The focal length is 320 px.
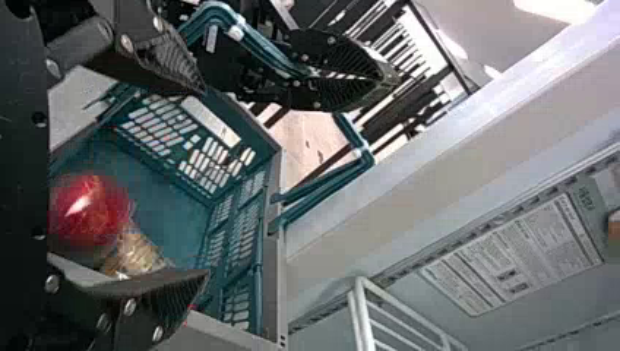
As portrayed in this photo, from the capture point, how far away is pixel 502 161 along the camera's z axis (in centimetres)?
23.6

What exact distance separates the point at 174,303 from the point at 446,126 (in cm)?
21.6

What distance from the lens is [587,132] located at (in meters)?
0.22

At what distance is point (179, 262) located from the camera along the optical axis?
0.39m

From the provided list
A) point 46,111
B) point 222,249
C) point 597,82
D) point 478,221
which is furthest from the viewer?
point 222,249

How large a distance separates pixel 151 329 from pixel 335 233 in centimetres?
17.7

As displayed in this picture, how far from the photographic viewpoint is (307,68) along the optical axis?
235mm

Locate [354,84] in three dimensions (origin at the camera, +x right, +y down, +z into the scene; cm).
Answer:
(2.6, -6.0, 21.1)

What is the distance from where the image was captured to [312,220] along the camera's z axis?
0.29m

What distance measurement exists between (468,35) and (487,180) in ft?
12.01

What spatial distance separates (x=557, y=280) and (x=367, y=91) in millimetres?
307

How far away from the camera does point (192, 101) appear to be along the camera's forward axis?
0.38 metres

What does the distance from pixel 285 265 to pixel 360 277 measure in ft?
0.23

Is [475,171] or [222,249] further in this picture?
[222,249]

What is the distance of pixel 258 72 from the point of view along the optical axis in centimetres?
25.0

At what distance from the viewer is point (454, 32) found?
3.25 meters

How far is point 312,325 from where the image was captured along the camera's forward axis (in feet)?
1.15

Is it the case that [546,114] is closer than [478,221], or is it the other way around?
[546,114]

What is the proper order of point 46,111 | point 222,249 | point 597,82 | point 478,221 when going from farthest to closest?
point 222,249 → point 478,221 → point 597,82 → point 46,111

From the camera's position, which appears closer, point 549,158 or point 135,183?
point 549,158

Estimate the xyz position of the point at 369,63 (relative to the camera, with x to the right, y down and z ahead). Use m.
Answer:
(0.035, -0.070, 0.202)

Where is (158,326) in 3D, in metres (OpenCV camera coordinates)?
(-0.062, 0.060, 0.124)

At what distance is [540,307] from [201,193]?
0.46 m
